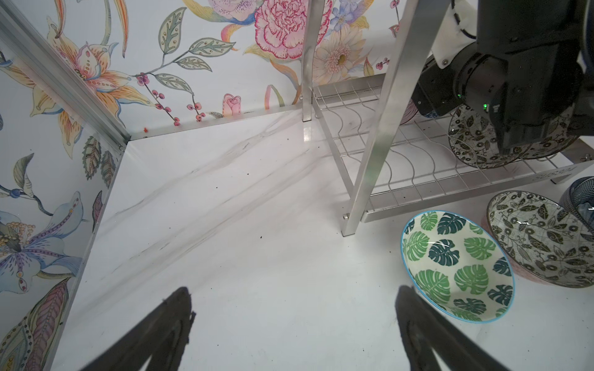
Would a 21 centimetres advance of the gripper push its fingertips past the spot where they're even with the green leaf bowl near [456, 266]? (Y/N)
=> Y
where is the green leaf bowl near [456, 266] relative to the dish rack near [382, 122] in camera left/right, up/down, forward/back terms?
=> Right by 15.7 centimetres, down by 15.4 centimetres, forward by 12.6 centimetres
